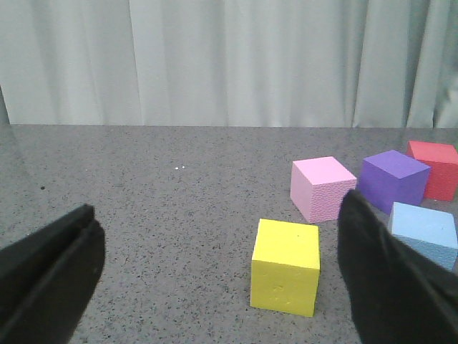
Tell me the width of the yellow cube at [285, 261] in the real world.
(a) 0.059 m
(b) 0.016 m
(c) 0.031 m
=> a
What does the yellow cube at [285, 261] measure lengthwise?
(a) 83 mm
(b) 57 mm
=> a
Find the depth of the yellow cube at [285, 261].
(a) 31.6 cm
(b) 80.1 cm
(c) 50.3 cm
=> a
